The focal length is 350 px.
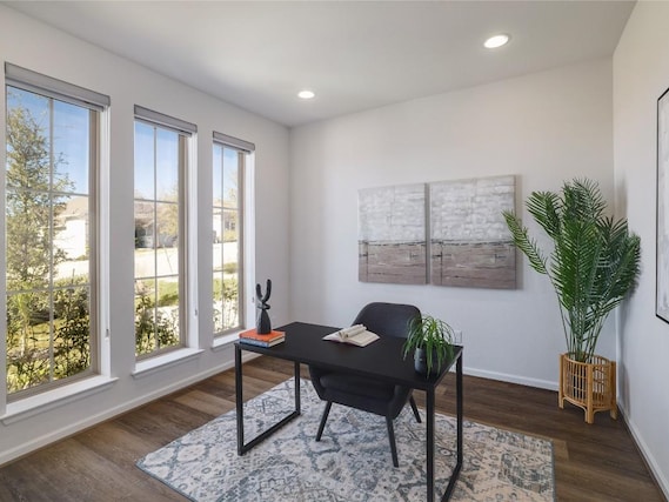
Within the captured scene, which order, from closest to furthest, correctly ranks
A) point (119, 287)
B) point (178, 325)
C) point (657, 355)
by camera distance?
point (657, 355) → point (119, 287) → point (178, 325)

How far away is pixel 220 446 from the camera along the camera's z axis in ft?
7.28

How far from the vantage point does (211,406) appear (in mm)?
2805

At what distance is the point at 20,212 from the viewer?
2.29 m

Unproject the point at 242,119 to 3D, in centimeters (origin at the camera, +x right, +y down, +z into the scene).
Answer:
(-99, -142, 377)

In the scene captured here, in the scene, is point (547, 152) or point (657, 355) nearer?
point (657, 355)

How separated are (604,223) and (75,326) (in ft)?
13.2

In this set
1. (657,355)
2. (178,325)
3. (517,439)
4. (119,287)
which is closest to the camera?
(657,355)

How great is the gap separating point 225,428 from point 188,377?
38.4 inches

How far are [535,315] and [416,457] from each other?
174cm

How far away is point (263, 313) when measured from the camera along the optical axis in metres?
2.17

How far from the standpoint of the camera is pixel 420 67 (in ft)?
9.51

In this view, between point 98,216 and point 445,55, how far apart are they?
295 cm

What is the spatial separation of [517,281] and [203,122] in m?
3.27

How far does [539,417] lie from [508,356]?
27.5 inches

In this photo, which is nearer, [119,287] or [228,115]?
[119,287]

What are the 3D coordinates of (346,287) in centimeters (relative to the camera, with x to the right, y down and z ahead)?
(14, 42, 403)

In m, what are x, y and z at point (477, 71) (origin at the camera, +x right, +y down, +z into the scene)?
(1.23, -1.54, 2.96)

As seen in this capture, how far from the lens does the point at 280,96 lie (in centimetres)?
347

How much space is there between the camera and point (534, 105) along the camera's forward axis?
3.02 metres

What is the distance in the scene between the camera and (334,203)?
162 inches

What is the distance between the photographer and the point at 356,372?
166 cm

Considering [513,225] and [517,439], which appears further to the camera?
[513,225]
